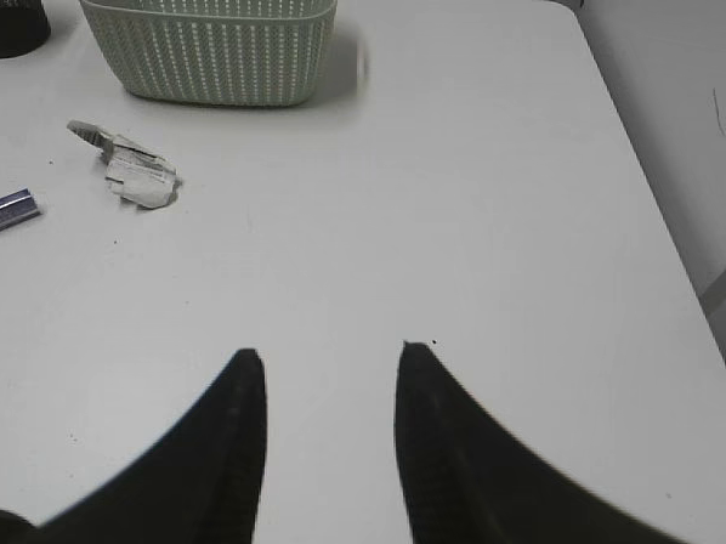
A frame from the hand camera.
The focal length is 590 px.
(1) To get my fingers lined up with the eraser at (1, 213), which way and how far do I move sideways? A rough figure will do.
Solution: 224 millimeters left
(2) How much should the hand move in the plane normal to the approach direction to point right at the basket at (210, 50)? A rough figure will do.
Solution: 87 millimeters left, then 36 millimeters up
(3) What is the distance that the fingertips are from the waste paper at (132, 170)? A rough figure will do.
Solution: 380 millimeters
(4) I need the approach-axis distance from the fingertips to the basket at (210, 50). A rough figure will do.
Solution: 390 millimeters
